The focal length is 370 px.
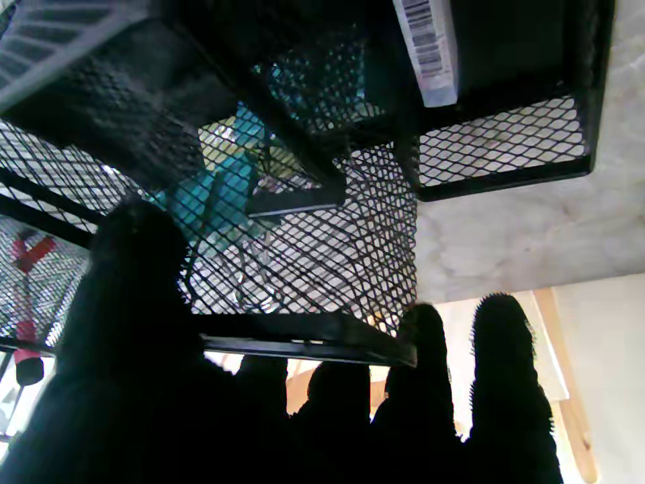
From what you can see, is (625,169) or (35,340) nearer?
(625,169)

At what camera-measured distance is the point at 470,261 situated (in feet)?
0.85

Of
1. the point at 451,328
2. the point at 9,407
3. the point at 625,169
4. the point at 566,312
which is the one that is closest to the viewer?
the point at 625,169

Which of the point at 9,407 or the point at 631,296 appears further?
the point at 9,407

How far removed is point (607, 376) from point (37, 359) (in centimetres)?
39.2

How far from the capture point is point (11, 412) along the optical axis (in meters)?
1.12

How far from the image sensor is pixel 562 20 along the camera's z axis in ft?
0.35

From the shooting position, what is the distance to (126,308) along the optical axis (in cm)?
6.6

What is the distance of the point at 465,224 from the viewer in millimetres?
216

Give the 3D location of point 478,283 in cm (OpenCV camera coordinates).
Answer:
(12.6, 3.3, 29.2)

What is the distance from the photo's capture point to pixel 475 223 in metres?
0.21

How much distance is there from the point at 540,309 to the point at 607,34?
0.840 ft

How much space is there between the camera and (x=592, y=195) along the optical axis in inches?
6.94

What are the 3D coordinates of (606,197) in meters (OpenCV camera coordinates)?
(0.140, -0.022, 0.175)

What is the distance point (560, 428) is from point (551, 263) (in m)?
0.11

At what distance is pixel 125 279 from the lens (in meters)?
0.07

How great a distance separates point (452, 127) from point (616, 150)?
2.73 inches

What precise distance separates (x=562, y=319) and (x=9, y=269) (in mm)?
430

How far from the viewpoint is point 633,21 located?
0.10 meters

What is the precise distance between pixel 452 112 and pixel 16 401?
4.922ft

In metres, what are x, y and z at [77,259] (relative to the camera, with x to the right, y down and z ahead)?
(-0.211, 0.015, 0.323)

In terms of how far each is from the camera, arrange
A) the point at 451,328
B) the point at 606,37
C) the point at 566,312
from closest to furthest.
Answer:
the point at 606,37, the point at 566,312, the point at 451,328

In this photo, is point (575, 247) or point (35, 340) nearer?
point (575, 247)
